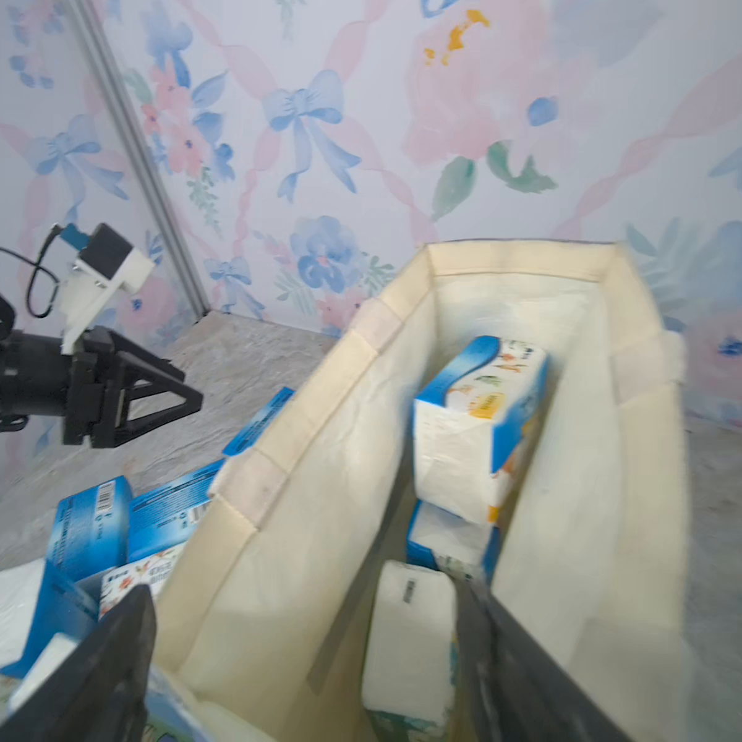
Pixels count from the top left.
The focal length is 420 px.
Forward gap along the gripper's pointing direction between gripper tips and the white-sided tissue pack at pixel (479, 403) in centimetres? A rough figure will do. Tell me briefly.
Around 20 cm to go.
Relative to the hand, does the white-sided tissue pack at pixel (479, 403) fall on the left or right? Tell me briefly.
My answer: right.
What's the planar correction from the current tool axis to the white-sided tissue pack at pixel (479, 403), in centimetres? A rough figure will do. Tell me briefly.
Shift 12 cm to the right and 7 cm down.
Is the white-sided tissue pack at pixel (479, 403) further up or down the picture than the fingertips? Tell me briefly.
In the picture, the white-sided tissue pack at pixel (479, 403) appears further up.
